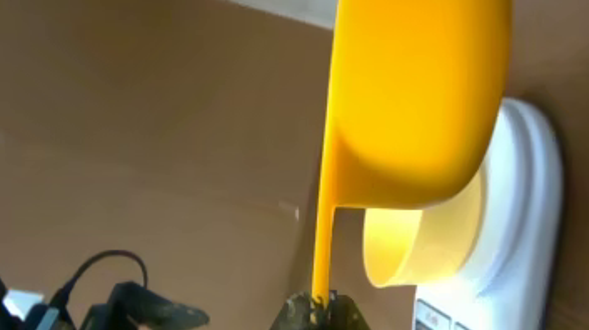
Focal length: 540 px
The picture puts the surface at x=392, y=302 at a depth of 568 millimeters.
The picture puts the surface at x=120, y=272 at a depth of 1111 millimeters.
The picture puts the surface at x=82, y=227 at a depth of 1111 millimeters.
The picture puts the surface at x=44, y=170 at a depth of 1097 millimeters.
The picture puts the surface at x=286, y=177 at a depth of 1164 millimeters.
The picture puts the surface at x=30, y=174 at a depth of 1095 millimeters.
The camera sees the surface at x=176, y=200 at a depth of 1133 millimeters.
